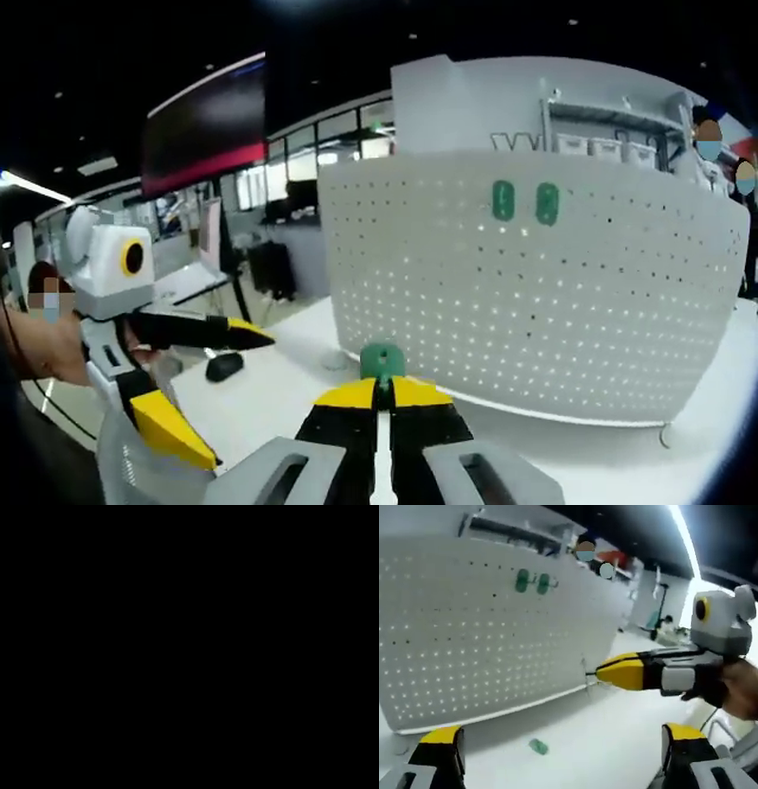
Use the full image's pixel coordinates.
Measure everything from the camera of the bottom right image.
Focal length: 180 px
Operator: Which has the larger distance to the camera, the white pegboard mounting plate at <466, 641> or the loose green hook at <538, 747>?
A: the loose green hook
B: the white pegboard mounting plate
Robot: A: the loose green hook
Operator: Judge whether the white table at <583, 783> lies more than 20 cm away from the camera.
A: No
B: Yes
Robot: B: Yes
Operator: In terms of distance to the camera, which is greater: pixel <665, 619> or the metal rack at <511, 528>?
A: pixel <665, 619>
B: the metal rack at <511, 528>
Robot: A: pixel <665, 619>
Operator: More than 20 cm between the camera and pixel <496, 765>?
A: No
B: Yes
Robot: B: Yes
